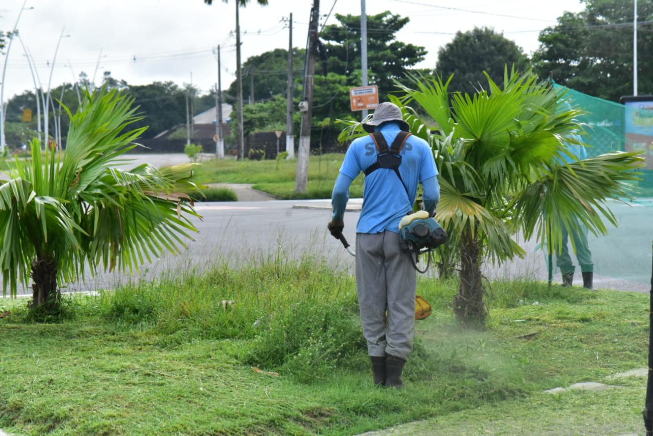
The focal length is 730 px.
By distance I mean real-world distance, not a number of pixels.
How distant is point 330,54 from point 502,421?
46.3m

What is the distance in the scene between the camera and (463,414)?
4324 mm

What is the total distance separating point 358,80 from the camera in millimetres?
45719

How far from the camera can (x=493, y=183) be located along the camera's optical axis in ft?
19.7

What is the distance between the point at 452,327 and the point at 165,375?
8.51ft

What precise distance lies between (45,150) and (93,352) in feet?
6.50

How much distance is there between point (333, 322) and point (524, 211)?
6.33 feet

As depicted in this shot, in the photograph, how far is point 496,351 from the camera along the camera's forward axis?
219 inches

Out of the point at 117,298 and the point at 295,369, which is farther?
the point at 117,298

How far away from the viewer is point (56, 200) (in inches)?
223

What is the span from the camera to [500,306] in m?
7.37

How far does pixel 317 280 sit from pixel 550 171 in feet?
8.09

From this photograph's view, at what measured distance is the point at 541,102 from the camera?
6016mm

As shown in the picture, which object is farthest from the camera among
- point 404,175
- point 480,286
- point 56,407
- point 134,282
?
point 134,282

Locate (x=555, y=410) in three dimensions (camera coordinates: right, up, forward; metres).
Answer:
(1.39, -1.17, 4.41)

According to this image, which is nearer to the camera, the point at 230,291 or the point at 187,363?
the point at 187,363

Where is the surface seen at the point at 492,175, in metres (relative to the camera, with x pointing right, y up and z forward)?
(1.35, 0.35, 5.91)

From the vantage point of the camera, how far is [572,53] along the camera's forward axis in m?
44.2

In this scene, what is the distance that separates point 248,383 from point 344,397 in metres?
0.65

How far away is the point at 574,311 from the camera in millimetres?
7004

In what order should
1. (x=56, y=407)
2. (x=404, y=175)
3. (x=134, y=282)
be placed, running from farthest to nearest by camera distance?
(x=134, y=282) → (x=404, y=175) → (x=56, y=407)

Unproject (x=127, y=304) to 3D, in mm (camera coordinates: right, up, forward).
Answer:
(-1764, -771, 6449)
